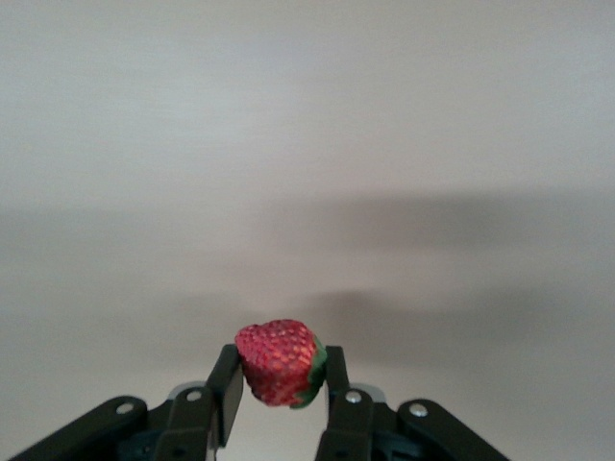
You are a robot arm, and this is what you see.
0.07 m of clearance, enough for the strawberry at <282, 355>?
yep

